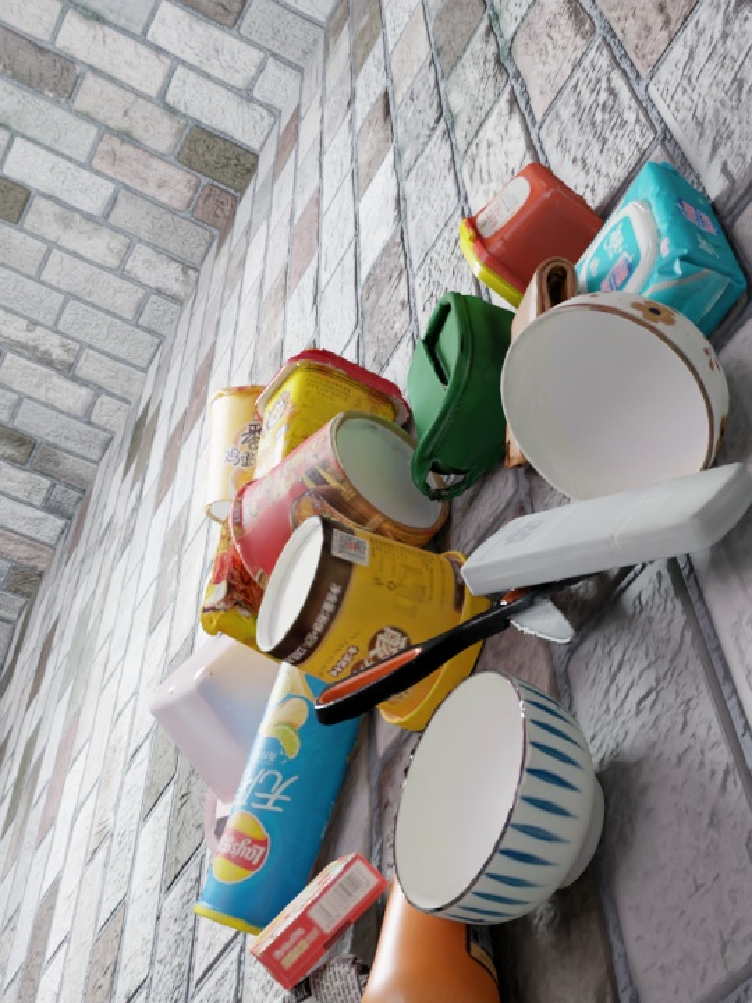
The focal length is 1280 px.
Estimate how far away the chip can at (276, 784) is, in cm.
88.5
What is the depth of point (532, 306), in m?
0.745
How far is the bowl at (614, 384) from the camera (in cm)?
63.7
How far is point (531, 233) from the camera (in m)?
0.829
